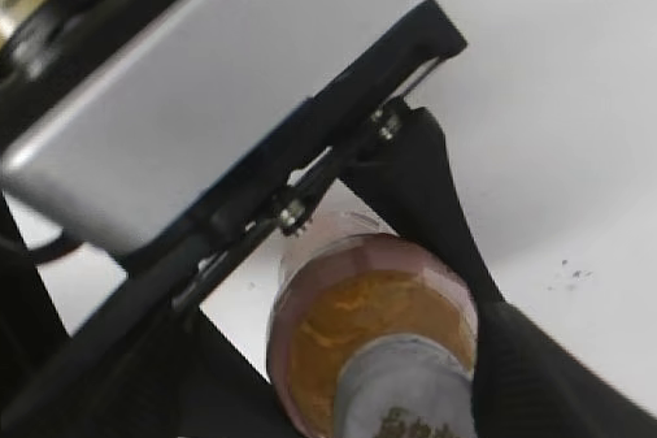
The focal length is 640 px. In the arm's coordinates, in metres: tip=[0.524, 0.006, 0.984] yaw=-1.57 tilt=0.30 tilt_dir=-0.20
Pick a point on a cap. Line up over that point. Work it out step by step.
Cap: at (412, 434)
Spot straight below the gripper: (322, 321)
Gap right in the picture ≈ 0.014 m
Gap up in the picture ≈ -0.013 m
Picture right, in the arm's axes = (cos(yaw), sin(yaw)) = (cos(-1.57), sin(-1.57)) = (0.001, -1.000)
Picture up, in the arm's axes = (-sin(yaw), cos(yaw)) = (1.000, 0.001)
Move = gap right * picture right + gap up * picture up = 0.014 * (0.001, -1.000) + (-0.013) * (1.000, 0.001) = (-0.013, -0.014) m
Goal = tip + move = (0.524, 0.006) + (-0.013, -0.014) = (0.511, -0.008) m
Distance to move = sqrt((-0.013)^2 + (-0.014)^2) = 0.019 m
Lined up to begin with (within 0.02 m)? 0.019 < 0.02, so yes
